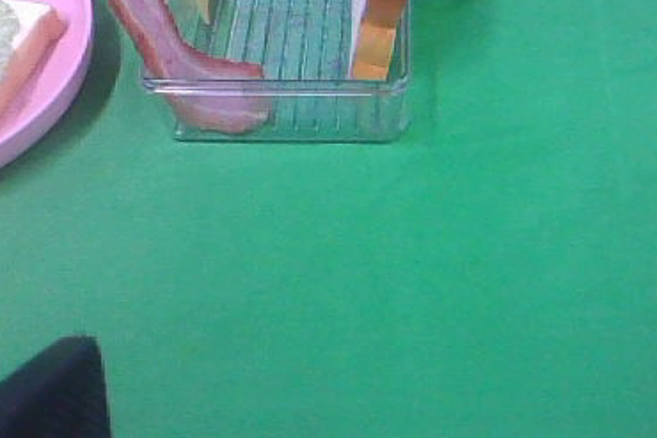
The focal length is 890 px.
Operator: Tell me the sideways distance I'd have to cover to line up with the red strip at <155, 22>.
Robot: 4.2 inches to the left
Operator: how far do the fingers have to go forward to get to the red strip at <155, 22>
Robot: 13.2 inches
